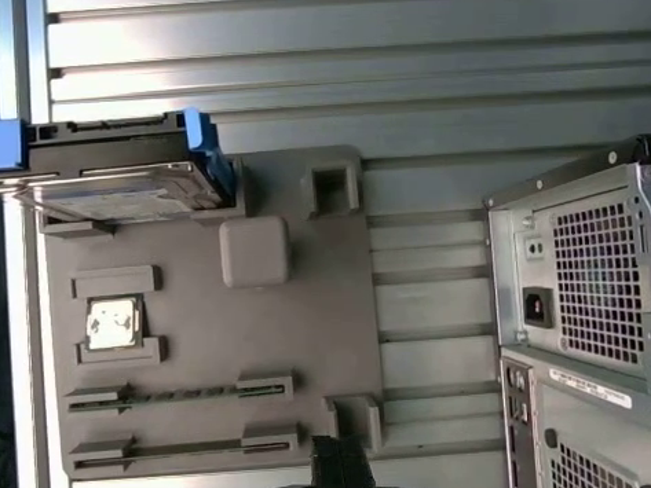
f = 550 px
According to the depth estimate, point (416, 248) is 381 millimetres from the camera.
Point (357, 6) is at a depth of 388 millimetres.
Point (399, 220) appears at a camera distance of 381 millimetres.
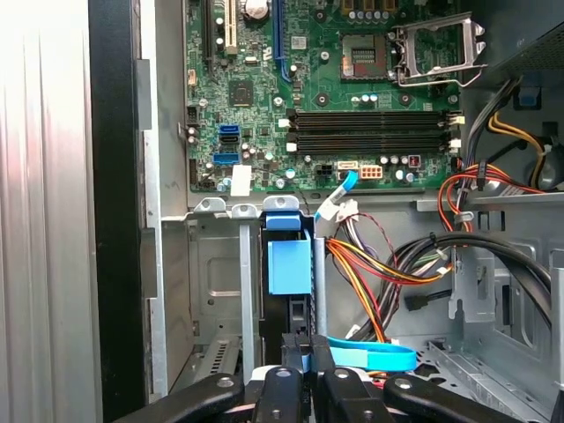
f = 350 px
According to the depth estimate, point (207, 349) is 320 millimetres from the camera.
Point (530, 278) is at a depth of 221 millimetres.
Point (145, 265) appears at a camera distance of 158 millimetres.
